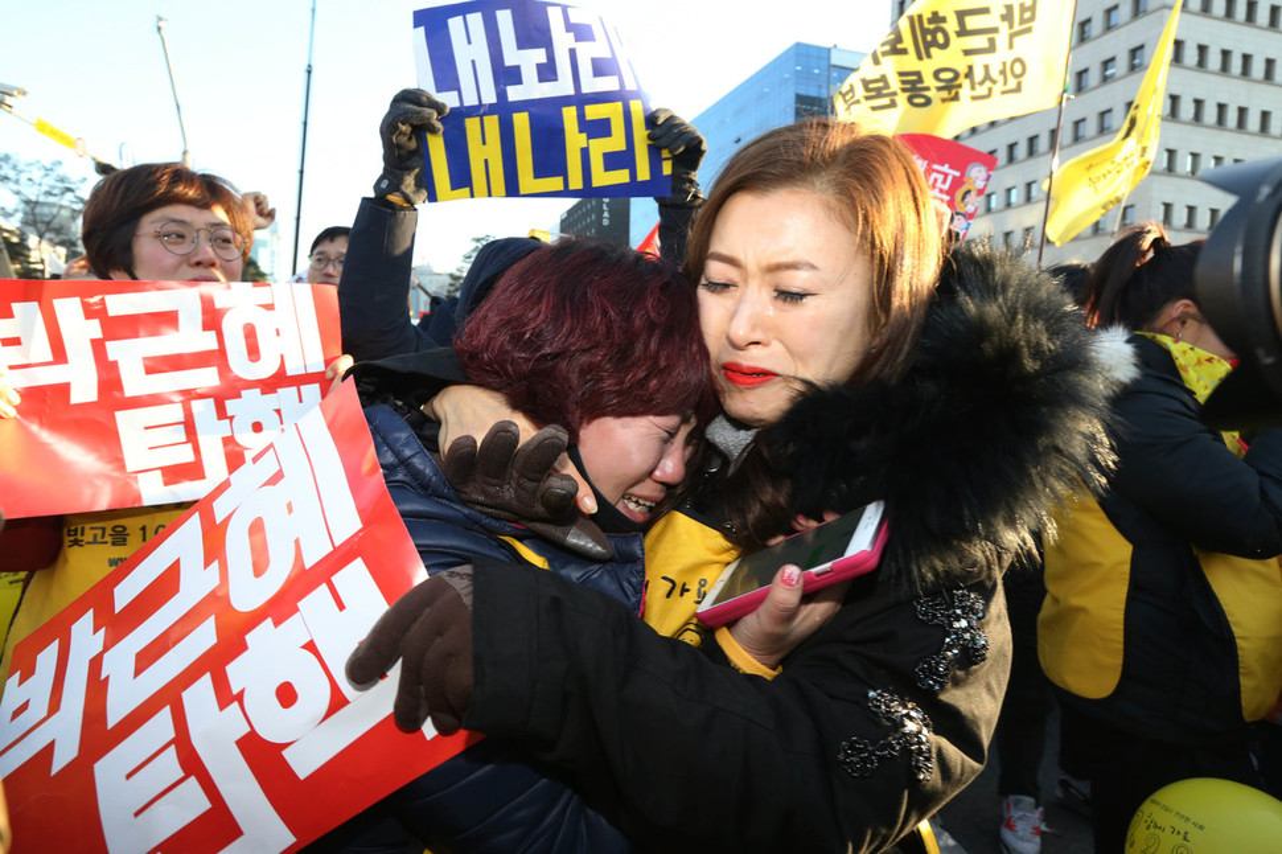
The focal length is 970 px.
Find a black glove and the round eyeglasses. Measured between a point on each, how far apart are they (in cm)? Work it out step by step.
Black glove: at (524, 485), depth ≈ 64.0 cm
Round eyeglasses: at (190, 238), depth ≈ 120.2 cm
Gap in the image plane ≈ 55.2 cm
Depth gap = 120.2 − 64.0 = 56.2 cm
Total distance = √(gap in the image plane² + depth gap²) = √(55.2² + 56.2²) = 78.8 cm
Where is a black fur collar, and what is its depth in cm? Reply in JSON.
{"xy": [965, 425], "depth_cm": 67.1}
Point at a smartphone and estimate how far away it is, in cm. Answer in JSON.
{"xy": [805, 553], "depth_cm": 70.3}
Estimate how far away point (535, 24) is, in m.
1.395
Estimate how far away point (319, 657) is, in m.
0.619
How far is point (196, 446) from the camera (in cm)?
102.7
